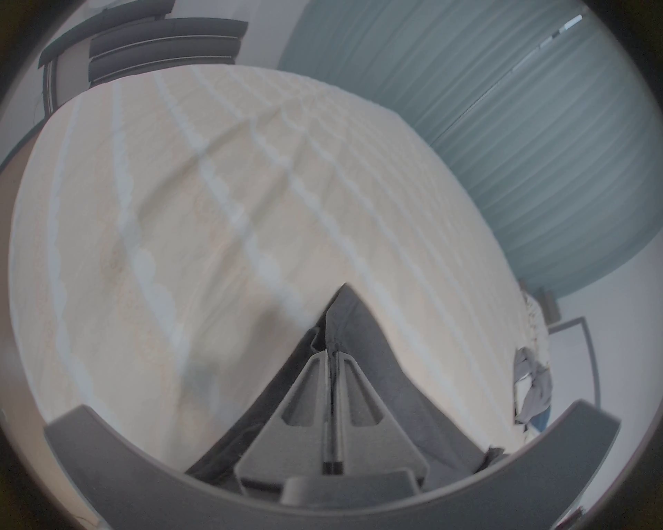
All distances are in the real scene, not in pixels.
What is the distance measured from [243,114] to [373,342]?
0.31 m

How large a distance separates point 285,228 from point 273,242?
1.8cm

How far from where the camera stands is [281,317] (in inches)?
4.67

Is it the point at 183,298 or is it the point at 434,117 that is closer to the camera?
the point at 183,298

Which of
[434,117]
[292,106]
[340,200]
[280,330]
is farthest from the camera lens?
[434,117]

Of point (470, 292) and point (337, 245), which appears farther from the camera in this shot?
point (470, 292)

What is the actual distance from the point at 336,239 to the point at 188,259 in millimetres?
125

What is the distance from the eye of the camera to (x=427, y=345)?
0.590 ft

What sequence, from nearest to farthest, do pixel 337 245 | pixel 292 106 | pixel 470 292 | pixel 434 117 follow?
pixel 337 245
pixel 292 106
pixel 470 292
pixel 434 117

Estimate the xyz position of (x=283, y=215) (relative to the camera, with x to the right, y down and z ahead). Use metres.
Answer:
(-0.042, -0.044, 0.153)

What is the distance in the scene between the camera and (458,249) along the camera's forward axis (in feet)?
1.12

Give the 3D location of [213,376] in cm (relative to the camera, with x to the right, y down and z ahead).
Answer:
(-6.8, 6.6, 8.3)

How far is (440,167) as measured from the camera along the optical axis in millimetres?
671

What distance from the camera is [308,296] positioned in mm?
135

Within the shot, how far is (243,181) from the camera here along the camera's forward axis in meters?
0.15

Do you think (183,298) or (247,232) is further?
(247,232)

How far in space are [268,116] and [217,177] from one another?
15.4cm

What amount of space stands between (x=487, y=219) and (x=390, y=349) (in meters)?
1.52

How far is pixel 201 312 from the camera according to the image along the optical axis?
9.4cm

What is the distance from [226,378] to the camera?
0.283 ft

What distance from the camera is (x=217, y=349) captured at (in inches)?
3.57

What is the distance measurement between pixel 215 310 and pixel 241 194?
0.10m

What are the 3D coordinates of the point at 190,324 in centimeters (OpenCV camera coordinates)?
(-8.4, 3.6, 8.8)
